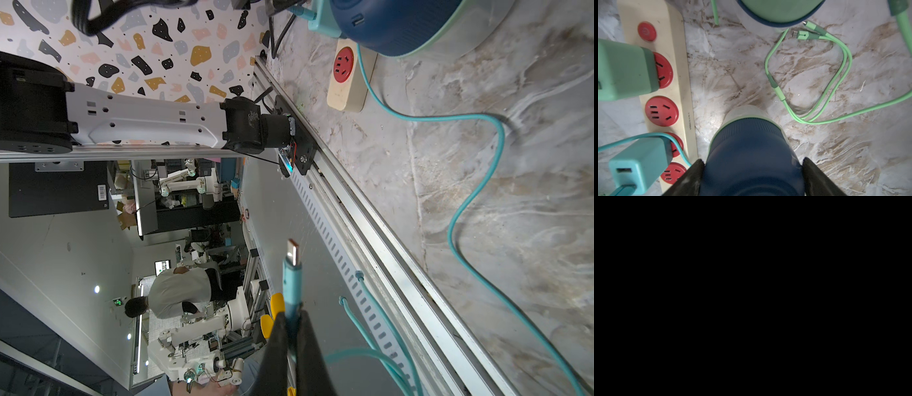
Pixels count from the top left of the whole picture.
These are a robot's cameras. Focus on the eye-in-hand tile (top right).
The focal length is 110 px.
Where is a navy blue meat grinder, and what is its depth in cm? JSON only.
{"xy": [751, 144], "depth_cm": 7.6}
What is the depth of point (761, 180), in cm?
6.4
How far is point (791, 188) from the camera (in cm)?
6.8
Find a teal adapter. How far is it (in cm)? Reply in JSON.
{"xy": [639, 163], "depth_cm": 9.8}
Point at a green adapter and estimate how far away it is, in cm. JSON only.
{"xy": [623, 71], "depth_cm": 8.5}
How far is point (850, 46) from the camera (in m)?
0.163
